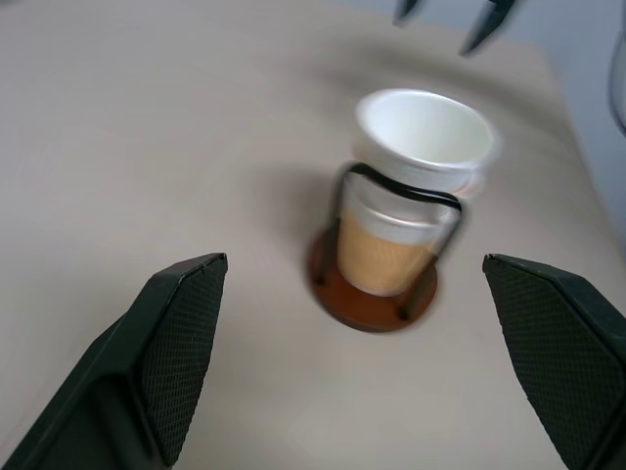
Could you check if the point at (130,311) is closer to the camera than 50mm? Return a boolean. false
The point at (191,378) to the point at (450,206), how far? Just about 176mm.
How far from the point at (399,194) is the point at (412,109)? Roughly 61mm.
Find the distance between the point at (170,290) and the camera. Roughly 71mm from the viewpoint.
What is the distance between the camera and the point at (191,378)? Around 77mm.
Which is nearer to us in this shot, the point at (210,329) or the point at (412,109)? The point at (210,329) sits closer.
